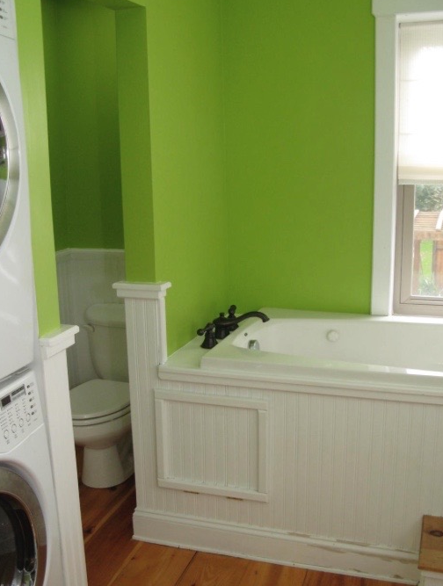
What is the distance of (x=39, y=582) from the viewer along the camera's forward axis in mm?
1672

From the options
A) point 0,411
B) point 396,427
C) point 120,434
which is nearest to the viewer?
point 0,411

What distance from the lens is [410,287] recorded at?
2967mm

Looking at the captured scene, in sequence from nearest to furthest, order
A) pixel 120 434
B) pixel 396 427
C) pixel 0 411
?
1. pixel 0 411
2. pixel 396 427
3. pixel 120 434

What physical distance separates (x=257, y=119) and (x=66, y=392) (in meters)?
1.58

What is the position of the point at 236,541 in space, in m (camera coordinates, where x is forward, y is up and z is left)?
(2.39, -0.88, -0.05)

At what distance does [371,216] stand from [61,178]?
4.80 feet

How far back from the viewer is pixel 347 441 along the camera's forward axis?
7.25 feet

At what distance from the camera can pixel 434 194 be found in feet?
9.46

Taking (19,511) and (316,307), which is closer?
(19,511)

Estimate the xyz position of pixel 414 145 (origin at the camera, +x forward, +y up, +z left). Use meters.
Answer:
(2.78, 0.61, -0.79)

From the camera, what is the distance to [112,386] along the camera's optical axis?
9.85ft

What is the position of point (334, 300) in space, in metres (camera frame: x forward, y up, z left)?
(2.96, -0.03, -0.49)

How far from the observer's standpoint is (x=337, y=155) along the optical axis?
2832 millimetres

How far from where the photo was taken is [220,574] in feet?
7.49

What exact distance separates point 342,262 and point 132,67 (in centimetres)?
123

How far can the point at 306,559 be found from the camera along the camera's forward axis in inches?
91.3

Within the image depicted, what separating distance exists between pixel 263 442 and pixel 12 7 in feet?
4.97

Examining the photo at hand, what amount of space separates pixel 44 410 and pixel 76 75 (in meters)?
1.92

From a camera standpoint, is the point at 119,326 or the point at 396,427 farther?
the point at 119,326

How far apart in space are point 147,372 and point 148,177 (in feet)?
2.27

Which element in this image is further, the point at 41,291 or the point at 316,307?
the point at 316,307

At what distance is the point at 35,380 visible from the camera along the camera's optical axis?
5.47 ft
